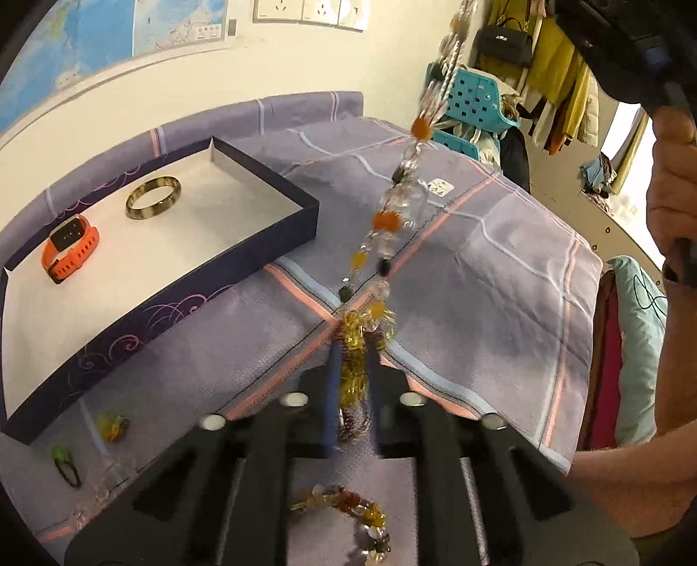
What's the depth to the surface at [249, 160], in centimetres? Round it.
approximately 22 centimetres

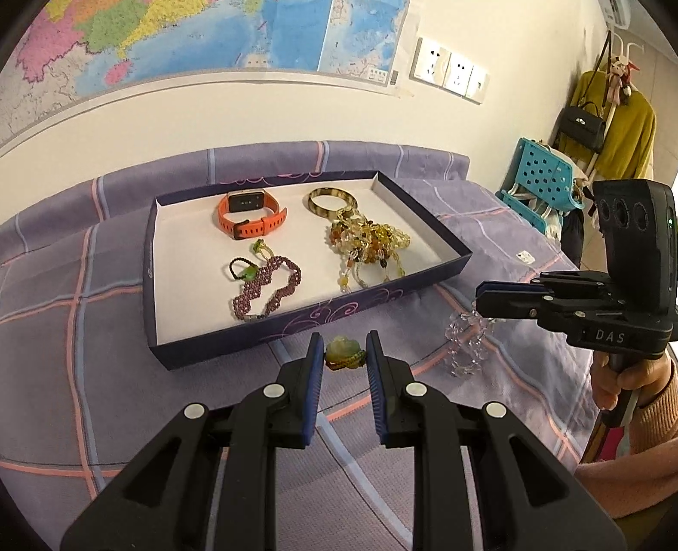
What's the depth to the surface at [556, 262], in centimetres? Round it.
approximately 35 centimetres

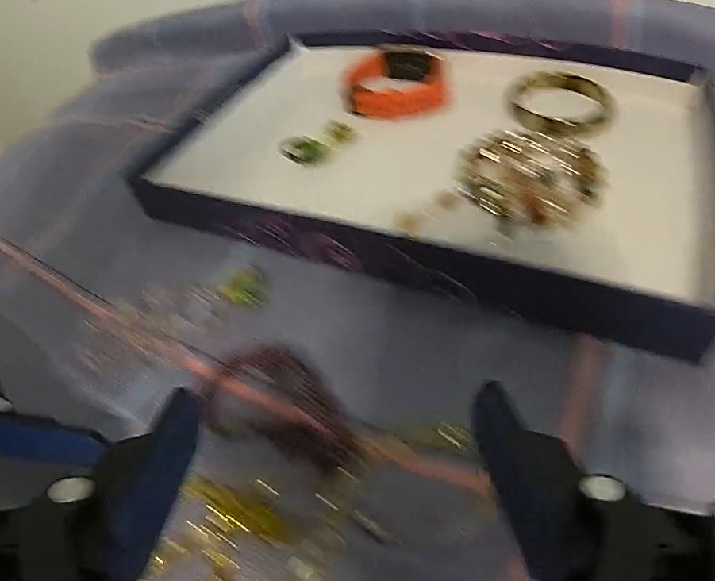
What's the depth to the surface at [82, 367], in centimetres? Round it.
approximately 21 centimetres

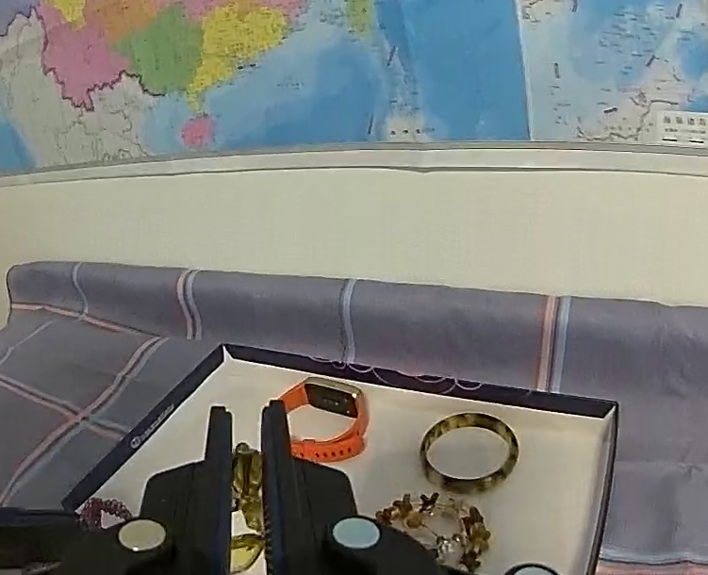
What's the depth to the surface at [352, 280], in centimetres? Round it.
approximately 48 centimetres

